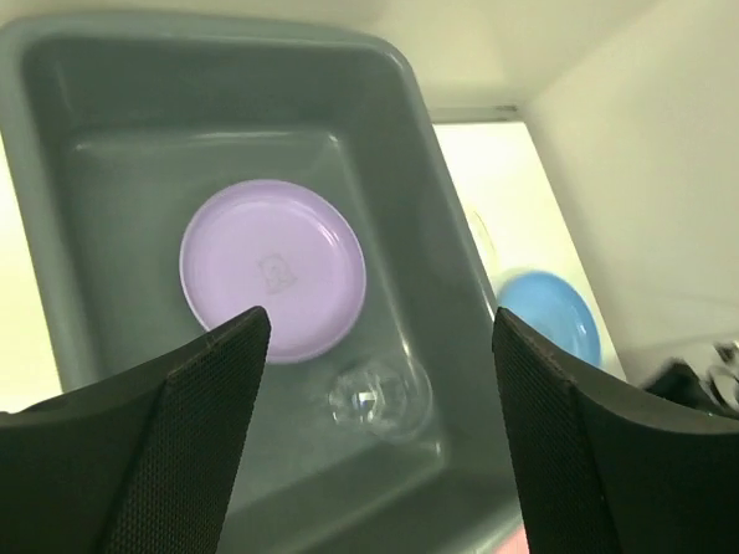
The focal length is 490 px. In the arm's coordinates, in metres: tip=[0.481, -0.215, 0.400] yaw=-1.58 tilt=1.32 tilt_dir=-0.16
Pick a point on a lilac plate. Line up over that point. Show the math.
Lilac plate: at (266, 244)
Spot straight below the gripper: (190, 414)
Error right in the image ≈ 0.046 m
Error up in the image ≈ 0.178 m
Image right, in the arm's axes = (cos(yaw), sin(yaw)) = (cos(-1.58), sin(-1.58)) = (-0.009, -1.000)
Image up, in the arm's axes = (-sin(yaw), cos(yaw)) = (1.000, -0.009)
Move = error right · image right + error up · image up = 0.046 · (-0.009, -1.000) + 0.178 · (1.000, -0.009) = (0.178, -0.048) m
Target = tip + move = (0.481, -0.215) + (0.178, -0.048) = (0.659, -0.263) m
Distance to move = √(0.178² + (-0.048)²) = 0.184 m
Lined up before the move (within 0.02 m)? 0.184 ≥ 0.02, so no
